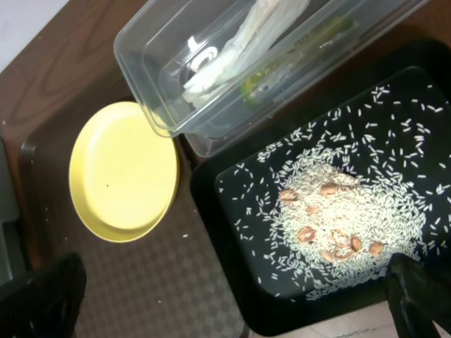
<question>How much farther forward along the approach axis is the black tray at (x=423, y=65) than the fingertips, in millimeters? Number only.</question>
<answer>221</answer>
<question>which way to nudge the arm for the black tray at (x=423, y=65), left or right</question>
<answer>right</answer>
